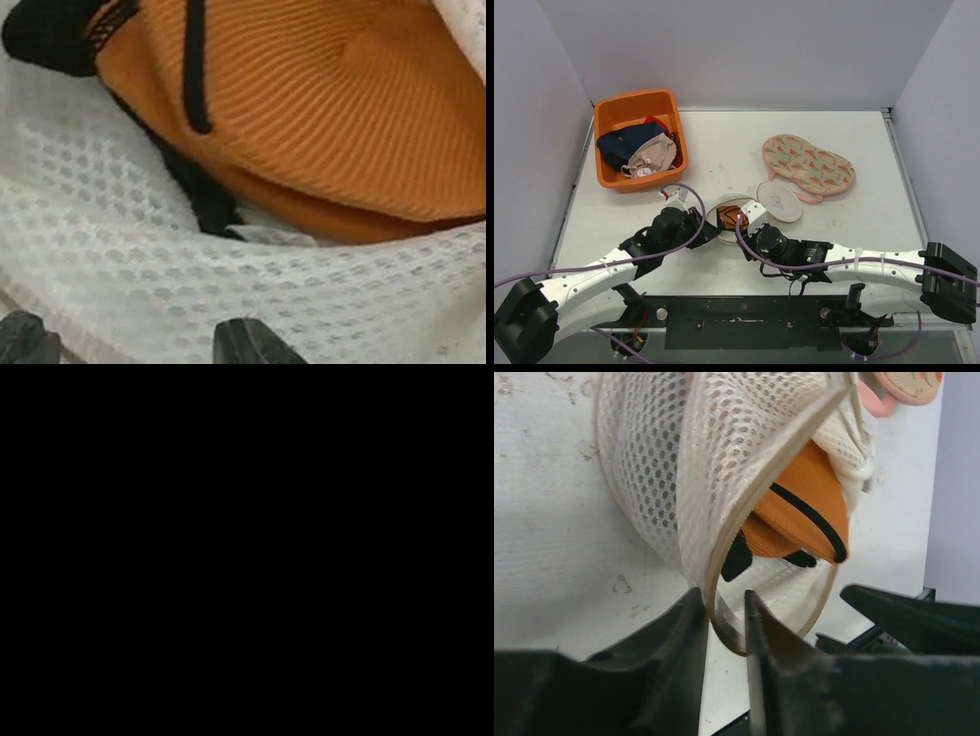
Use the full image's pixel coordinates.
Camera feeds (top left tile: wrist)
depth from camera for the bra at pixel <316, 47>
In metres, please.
0.190

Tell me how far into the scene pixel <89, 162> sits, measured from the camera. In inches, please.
7.2

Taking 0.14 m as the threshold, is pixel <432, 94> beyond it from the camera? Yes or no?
yes

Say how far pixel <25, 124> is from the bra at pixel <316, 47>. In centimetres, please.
6.9

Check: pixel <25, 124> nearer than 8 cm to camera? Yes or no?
no

